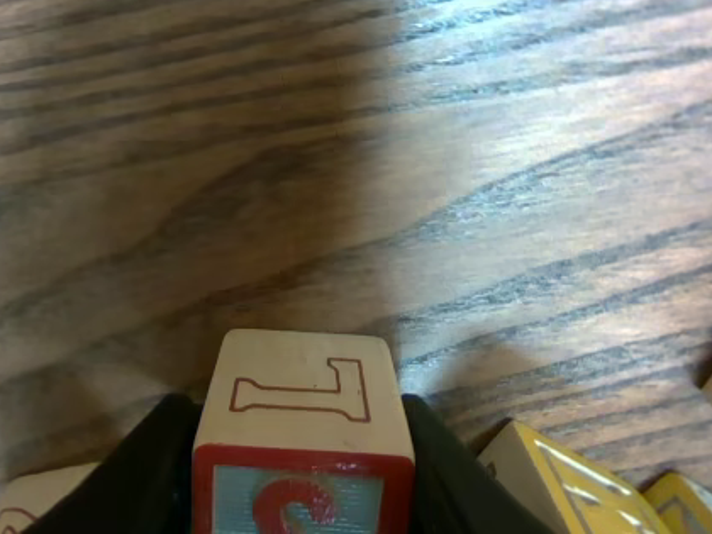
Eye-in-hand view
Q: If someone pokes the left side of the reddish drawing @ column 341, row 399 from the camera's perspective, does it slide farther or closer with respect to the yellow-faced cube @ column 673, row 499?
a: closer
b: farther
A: a: closer
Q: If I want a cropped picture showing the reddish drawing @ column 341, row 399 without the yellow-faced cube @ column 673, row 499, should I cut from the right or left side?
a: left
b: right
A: b: right
